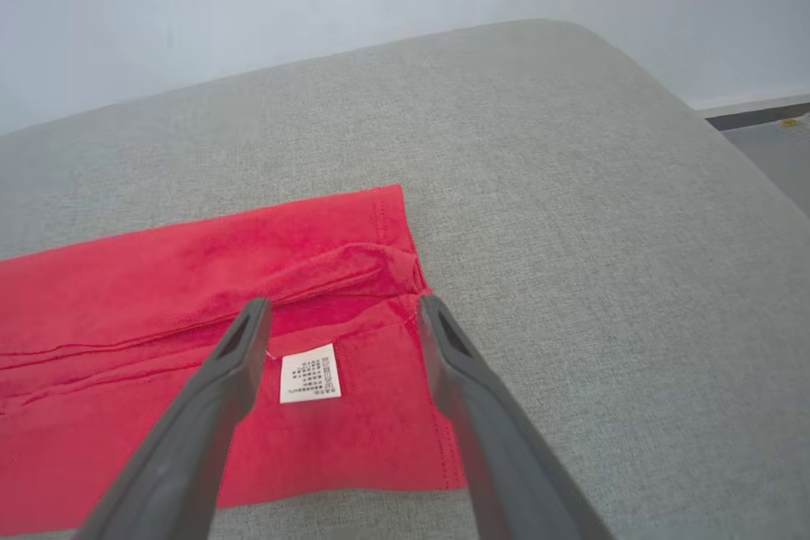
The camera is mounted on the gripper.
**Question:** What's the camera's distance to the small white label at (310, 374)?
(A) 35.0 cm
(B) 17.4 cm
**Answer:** (B)

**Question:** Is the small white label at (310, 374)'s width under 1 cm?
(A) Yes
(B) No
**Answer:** (B)

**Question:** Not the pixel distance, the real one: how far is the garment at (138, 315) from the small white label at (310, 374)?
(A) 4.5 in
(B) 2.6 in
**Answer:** (A)

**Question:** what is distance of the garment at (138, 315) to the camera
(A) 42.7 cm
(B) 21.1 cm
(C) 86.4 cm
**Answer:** (B)

